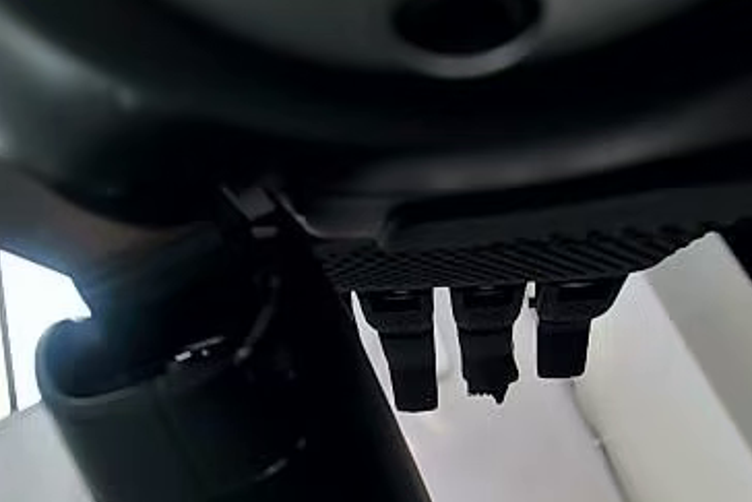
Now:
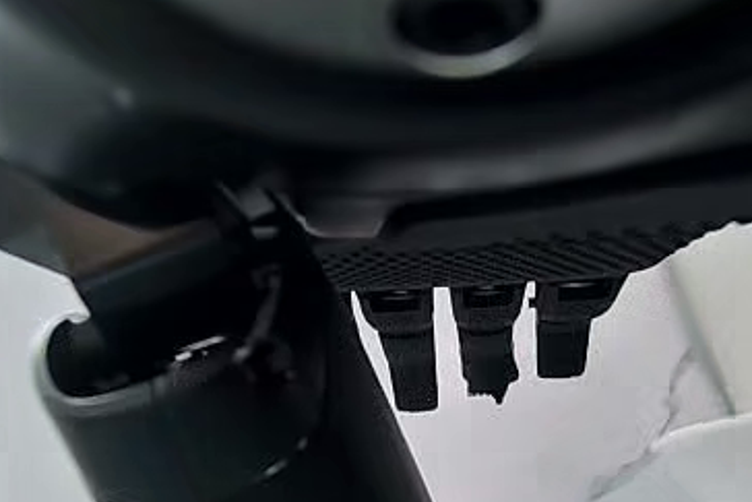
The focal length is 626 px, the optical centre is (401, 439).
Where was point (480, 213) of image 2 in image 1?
on the gripper
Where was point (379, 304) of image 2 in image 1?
on the gripper
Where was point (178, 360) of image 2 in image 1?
on the gripper
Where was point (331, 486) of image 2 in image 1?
on the gripper
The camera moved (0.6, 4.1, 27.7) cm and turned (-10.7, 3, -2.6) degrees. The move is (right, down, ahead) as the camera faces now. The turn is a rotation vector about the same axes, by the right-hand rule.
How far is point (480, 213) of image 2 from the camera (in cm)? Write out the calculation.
Same point in image 1: it moves with the camera, so can't triangulate
Depth ≈ 5.5 cm
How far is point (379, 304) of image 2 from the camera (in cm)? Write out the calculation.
Same point in image 1: it moves with the camera, so can't triangulate
Depth ≈ 12.6 cm
